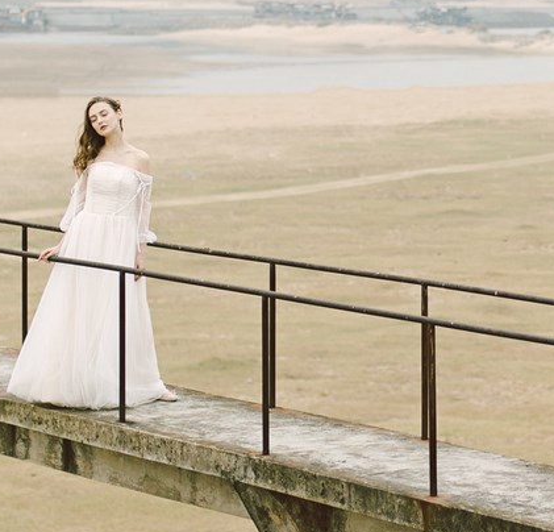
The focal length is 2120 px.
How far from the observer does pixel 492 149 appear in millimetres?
66061

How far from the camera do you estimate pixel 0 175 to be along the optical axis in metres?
57.7

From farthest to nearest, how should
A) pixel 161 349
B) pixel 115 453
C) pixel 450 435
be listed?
pixel 161 349 > pixel 450 435 > pixel 115 453

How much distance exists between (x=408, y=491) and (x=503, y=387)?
73.3 feet

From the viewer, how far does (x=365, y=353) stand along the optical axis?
35075 millimetres

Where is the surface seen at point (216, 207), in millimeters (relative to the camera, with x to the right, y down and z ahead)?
(-1478, -1430, 51666)

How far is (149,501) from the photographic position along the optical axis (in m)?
27.1

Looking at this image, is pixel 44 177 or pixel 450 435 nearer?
pixel 450 435

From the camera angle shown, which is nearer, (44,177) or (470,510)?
(470,510)

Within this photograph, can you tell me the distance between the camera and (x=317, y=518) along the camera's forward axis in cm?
1138

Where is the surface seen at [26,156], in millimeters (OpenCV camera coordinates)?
(-7370, -3240, 62313)

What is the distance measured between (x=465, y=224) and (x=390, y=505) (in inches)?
1556

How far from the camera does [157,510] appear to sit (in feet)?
87.7

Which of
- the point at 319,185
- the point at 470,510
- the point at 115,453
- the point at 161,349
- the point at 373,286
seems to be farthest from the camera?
the point at 319,185

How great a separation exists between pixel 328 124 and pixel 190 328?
37440 millimetres

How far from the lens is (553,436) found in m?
30.0

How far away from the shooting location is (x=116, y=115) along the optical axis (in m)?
12.4

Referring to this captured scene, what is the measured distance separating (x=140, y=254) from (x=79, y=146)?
2.47ft

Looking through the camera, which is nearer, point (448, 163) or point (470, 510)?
point (470, 510)

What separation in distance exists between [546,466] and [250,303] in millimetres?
27856

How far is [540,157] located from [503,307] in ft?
87.1

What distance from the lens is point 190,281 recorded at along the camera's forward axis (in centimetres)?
1238

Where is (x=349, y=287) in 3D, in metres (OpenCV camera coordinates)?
(1.38, 0.41, 40.43)
